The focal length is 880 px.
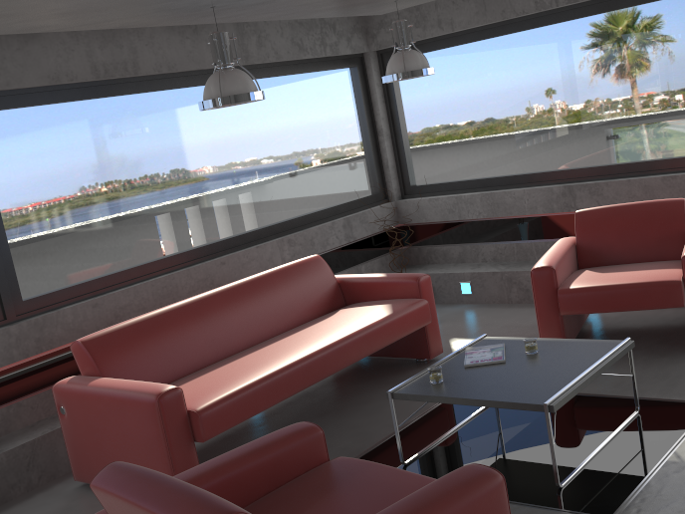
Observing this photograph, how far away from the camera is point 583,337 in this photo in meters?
6.49

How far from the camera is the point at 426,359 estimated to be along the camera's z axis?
21.4 ft

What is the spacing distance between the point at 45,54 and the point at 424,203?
3976 mm

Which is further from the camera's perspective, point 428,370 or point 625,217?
point 625,217

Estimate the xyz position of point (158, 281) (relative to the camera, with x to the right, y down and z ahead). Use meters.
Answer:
(-1.38, 0.18, 6.66)

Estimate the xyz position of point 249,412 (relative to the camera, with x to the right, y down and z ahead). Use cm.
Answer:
(-53, 88, 500)

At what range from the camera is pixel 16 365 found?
577cm

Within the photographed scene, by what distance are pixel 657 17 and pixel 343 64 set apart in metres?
2.91

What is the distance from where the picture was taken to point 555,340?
16.8ft

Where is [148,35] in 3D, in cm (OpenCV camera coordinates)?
(-145, -166, 667)

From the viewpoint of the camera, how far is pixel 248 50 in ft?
24.4

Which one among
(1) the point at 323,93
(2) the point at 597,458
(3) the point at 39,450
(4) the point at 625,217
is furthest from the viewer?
(1) the point at 323,93

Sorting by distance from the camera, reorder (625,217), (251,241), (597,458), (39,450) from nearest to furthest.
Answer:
(597,458)
(39,450)
(625,217)
(251,241)

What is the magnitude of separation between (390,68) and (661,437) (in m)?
3.24

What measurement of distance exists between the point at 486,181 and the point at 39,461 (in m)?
4.74

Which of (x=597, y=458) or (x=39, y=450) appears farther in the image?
(x=39, y=450)

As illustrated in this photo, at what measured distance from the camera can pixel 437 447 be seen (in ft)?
16.3

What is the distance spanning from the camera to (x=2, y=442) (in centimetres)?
554

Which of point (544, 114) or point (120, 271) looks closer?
point (120, 271)

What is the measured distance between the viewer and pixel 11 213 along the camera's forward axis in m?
5.94

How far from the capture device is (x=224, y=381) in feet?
17.0

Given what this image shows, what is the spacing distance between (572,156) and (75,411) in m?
4.80

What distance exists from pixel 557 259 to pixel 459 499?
3.59 metres
